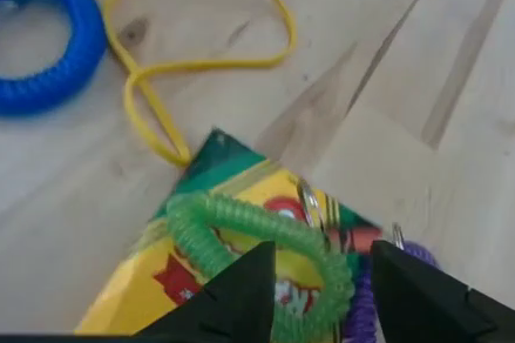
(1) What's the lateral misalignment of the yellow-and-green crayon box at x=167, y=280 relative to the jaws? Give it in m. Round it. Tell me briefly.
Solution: 0.05 meters to the left to line up with the yellow-and-green crayon box at x=167, y=280.
